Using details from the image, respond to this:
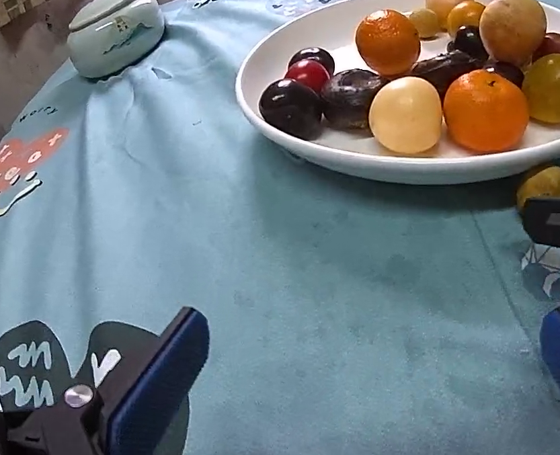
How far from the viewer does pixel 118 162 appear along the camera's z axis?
0.995 feet

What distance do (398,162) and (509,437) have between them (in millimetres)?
116

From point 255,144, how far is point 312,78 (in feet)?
0.182

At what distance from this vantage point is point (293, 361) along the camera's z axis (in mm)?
161

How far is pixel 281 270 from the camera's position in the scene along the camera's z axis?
19.2cm

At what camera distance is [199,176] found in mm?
260

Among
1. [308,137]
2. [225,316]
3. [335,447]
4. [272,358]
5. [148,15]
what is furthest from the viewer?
[148,15]

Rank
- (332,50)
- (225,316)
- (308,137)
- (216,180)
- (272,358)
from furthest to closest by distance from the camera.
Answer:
(332,50), (216,180), (308,137), (225,316), (272,358)

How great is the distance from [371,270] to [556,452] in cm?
10.9

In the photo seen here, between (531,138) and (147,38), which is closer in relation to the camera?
(531,138)

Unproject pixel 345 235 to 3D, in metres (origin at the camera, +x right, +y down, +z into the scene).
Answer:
(0.031, 0.004, 0.194)

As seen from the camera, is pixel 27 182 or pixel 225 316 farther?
pixel 27 182

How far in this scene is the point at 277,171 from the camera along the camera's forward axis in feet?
0.784

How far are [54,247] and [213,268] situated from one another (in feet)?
0.436

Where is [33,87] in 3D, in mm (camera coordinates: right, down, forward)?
(-870, -434, 1171)

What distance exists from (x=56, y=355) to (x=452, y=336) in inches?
7.70

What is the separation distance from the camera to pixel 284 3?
0.454m

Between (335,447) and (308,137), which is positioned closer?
(335,447)

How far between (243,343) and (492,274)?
109mm

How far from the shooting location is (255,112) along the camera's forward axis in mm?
225

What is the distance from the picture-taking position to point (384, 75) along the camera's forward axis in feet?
0.847

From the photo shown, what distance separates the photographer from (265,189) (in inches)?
9.16

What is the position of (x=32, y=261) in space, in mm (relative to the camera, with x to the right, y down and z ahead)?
(-177, 27, 253)
